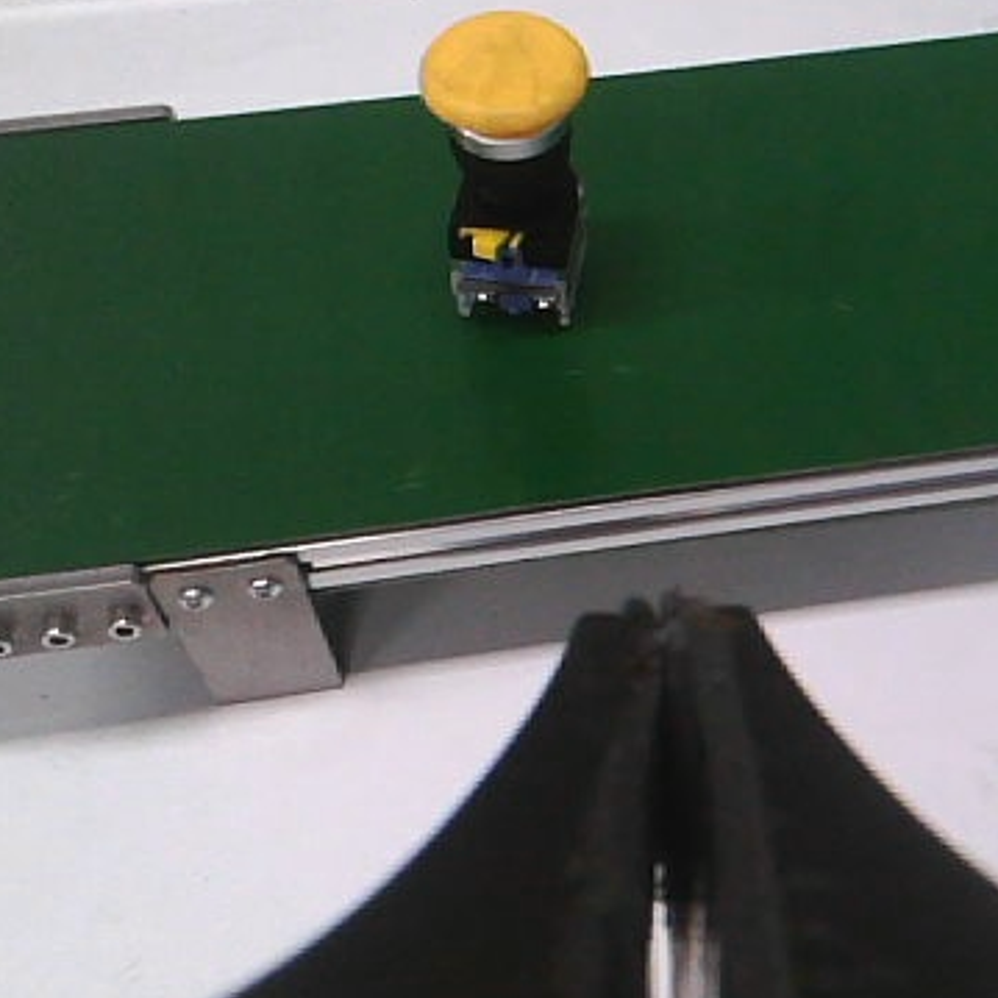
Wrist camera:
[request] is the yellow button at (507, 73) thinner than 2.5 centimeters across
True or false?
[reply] False
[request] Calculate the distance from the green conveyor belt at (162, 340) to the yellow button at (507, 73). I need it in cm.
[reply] 12.1 centimeters
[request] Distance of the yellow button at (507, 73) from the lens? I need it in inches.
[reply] 11.9 inches
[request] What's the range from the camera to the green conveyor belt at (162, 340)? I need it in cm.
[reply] 35.2 centimeters
